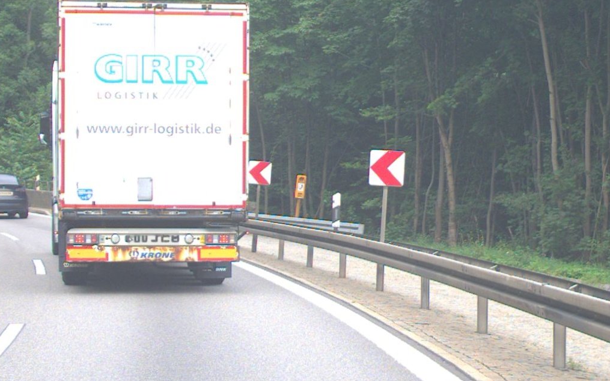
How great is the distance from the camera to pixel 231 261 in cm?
2729

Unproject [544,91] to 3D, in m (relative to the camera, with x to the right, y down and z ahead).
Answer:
(7.04, -2.89, 60.44)

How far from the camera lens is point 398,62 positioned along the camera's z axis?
71.1 meters

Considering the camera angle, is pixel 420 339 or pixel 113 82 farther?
pixel 113 82

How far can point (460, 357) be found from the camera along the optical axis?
1824 cm

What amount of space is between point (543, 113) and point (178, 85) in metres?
38.2

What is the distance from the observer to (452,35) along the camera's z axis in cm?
6373

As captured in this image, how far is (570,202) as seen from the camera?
5568 centimetres

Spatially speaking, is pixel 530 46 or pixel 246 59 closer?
pixel 246 59

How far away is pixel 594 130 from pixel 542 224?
8055mm

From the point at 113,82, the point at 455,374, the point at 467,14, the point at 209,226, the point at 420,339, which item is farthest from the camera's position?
the point at 467,14

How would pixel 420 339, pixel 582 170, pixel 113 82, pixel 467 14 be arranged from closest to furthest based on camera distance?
pixel 420 339, pixel 113 82, pixel 582 170, pixel 467 14

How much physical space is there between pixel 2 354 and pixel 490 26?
42.7 m

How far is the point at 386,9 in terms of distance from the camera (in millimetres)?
66079

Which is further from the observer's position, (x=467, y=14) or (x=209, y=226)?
(x=467, y=14)

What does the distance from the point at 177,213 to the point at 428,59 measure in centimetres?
4360

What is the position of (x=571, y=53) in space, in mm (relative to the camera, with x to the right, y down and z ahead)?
(7223, -3702, 55817)

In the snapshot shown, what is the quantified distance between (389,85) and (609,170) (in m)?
18.9

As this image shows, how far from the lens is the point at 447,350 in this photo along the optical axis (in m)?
19.0

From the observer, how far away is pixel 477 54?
64165 millimetres

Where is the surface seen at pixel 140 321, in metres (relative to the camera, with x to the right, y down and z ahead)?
(-1.84, 1.45, 23.02)

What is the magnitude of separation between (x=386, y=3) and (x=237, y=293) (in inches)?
1501

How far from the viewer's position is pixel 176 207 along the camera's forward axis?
89.0ft
